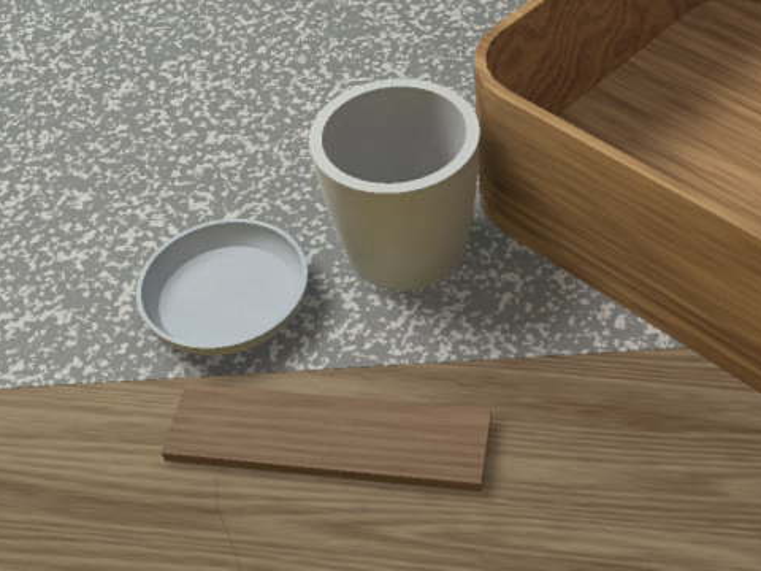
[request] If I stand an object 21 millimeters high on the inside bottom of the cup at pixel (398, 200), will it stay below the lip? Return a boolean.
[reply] True
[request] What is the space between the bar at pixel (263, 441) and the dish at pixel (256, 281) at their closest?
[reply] 10 millimeters.
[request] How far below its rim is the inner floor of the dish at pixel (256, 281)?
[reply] 8 millimeters.
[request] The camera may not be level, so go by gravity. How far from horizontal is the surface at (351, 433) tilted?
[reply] 0°.
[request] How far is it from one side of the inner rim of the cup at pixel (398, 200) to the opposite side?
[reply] 45 millimeters.
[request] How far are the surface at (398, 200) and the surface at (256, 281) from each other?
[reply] 69 millimeters.
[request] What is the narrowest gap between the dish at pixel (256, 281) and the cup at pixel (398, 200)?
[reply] 13 millimeters.
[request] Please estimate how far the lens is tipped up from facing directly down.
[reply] 41°.
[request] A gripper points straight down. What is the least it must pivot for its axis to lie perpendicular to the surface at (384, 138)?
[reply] 84°.
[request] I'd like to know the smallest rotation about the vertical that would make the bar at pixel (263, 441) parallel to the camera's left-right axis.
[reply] 10°.
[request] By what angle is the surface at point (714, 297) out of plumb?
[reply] 0°.
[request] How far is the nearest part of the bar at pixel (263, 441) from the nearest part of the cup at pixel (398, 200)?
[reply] 46 millimeters.
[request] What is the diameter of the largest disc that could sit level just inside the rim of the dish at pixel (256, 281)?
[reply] 52 millimeters.
